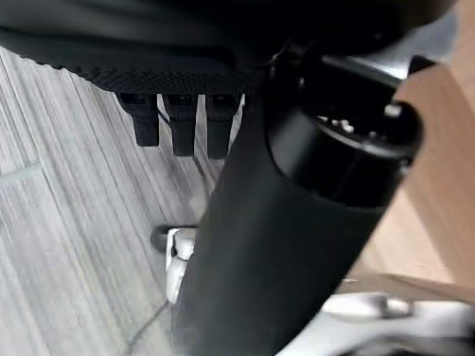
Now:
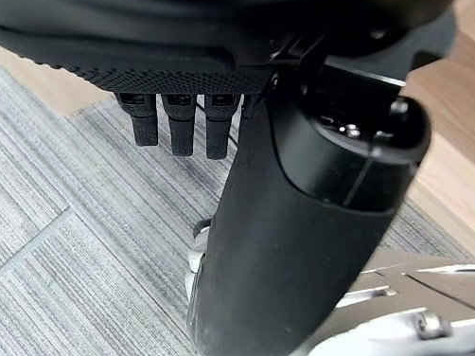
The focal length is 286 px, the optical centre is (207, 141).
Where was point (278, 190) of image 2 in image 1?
on the gripper
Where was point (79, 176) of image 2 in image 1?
[60, 135]
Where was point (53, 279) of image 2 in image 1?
out of view
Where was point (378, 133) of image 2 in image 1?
on the gripper
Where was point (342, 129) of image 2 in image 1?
on the gripper
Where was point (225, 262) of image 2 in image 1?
on the gripper
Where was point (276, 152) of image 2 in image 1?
on the gripper
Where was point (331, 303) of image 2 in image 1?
on the gripper
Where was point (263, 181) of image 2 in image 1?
on the gripper
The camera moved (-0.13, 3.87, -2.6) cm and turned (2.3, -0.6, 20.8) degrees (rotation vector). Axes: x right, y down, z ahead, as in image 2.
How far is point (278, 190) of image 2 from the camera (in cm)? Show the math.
Match in image 1: it moves with the camera, so can't triangulate
Depth by eye ≈ 6.5 cm
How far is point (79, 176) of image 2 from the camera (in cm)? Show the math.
Match in image 1: (60, 135)
Lens distortion: small
Without the rotation = (60, 135) rotated by (-2.3, 0.6, -20.8) degrees = (73, 198)
Shift in y = 198 − 176 = 22 px
Pixels from centre = 198 − 141 = 57 px
Depth = (focal length × move down − pixels from centre × move ahead) / shift = (286 × 3.87 − 57 × (-2.6)) / 22 = (1106.82 − (-148.2)) / 22 = 1255.02 / 22 = 57.0 cm
